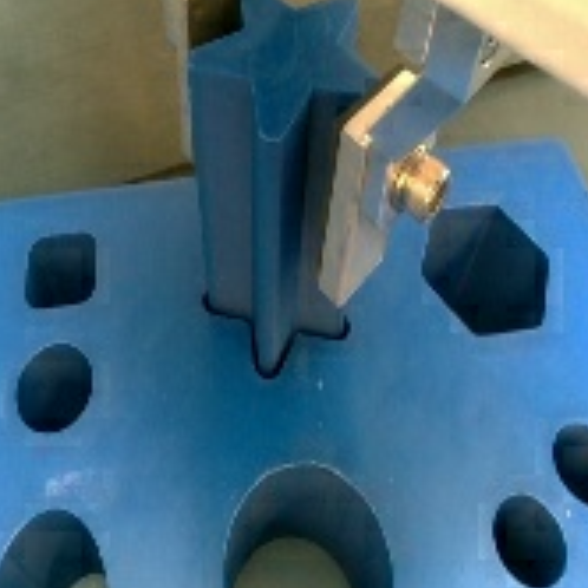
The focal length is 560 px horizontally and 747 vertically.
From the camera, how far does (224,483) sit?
0.15m

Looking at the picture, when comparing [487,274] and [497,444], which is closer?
[497,444]

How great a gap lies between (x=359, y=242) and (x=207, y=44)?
5.2 cm

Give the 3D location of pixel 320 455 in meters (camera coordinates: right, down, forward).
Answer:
(0.007, 0.033, 0.154)

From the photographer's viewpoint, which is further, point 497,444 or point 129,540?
point 497,444

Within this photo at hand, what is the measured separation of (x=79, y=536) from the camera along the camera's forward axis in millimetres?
150

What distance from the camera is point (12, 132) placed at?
0.770 ft

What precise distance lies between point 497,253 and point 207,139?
12.4cm

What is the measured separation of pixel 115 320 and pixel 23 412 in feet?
0.11

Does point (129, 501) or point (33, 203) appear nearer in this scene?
point (129, 501)

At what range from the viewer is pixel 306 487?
160 millimetres

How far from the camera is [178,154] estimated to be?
0.26 m

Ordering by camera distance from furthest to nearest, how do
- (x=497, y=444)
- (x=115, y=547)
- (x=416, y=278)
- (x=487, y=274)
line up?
(x=487, y=274) → (x=416, y=278) → (x=497, y=444) → (x=115, y=547)

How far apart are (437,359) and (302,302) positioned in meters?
0.04

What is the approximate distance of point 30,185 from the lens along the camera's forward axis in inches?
9.46

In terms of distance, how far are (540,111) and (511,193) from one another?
122mm

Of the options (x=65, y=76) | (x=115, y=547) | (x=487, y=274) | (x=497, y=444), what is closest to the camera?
(x=115, y=547)

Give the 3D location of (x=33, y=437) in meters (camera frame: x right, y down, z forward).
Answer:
(-0.073, 0.030, 0.149)

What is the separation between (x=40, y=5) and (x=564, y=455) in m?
0.24

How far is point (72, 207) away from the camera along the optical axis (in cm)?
18.8

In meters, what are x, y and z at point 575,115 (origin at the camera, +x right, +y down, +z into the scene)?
(0.146, -0.070, 0.304)

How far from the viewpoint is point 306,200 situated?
5.23 inches

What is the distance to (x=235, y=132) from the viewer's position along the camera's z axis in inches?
4.95
